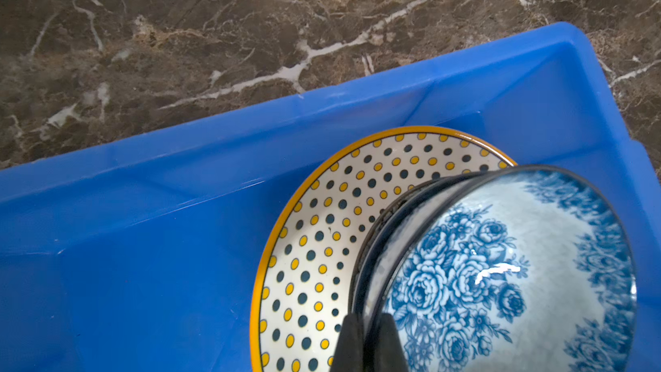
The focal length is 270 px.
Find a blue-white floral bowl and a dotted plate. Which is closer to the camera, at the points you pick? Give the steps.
Blue-white floral bowl: at (502, 280), depth ≈ 13.5 cm
Dotted plate: at (330, 213), depth ≈ 17.6 cm
Compare the depths: 13.5 < 17.6
Answer: blue-white floral bowl
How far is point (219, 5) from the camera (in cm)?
22.5
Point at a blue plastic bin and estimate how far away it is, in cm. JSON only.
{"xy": [126, 230], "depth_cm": 18.3}
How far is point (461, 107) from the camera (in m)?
0.217
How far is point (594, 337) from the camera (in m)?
0.114
